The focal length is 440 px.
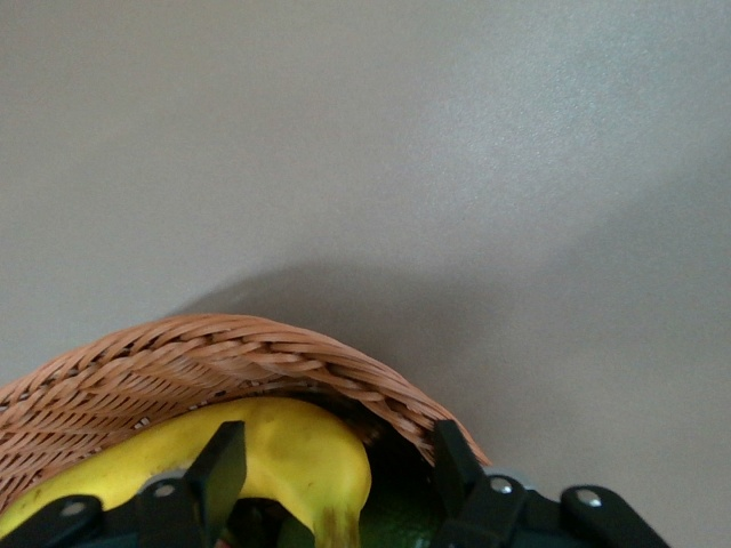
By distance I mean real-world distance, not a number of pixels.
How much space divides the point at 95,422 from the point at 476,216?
210 mm

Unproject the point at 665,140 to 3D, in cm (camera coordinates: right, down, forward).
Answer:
(13.4, -6.1, 19.7)

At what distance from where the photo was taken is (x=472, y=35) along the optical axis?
20.4 centimetres

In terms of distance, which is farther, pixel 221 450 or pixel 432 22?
pixel 432 22

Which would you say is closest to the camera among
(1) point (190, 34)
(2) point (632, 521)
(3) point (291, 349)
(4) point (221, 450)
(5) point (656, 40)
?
(2) point (632, 521)

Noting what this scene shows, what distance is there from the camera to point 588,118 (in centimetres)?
20.1

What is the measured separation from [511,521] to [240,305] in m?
0.168

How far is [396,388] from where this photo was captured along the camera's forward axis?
0.512ft

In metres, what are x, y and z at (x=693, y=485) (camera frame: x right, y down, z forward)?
(0.154, 0.099, 0.207)

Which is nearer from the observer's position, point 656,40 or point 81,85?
point 656,40

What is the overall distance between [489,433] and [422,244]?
99 millimetres

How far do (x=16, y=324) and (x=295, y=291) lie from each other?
163mm

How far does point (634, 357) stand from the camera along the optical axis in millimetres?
206

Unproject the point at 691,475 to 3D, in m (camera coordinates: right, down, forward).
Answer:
(0.153, 0.094, 0.207)

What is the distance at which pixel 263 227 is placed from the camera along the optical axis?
0.733 ft

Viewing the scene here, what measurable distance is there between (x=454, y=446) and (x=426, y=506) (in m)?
0.048

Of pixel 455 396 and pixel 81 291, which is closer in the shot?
pixel 455 396

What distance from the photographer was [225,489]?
0.439 feet

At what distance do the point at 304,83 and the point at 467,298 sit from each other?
13.2 centimetres

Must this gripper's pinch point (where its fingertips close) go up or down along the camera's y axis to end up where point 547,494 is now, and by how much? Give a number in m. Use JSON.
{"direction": "down", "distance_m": 0.048}

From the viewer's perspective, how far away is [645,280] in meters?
0.203

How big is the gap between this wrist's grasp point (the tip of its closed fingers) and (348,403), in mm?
37

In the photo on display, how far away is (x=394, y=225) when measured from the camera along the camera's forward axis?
0.215 m

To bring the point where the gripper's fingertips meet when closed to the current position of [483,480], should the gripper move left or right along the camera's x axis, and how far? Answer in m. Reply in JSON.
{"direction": "right", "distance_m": 0.040}

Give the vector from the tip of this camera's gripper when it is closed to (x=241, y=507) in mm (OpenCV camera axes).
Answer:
(-46, 44, 33)

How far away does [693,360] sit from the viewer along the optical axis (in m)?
0.203

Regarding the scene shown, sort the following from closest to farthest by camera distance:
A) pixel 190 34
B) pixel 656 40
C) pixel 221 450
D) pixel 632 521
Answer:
pixel 632 521, pixel 221 450, pixel 656 40, pixel 190 34
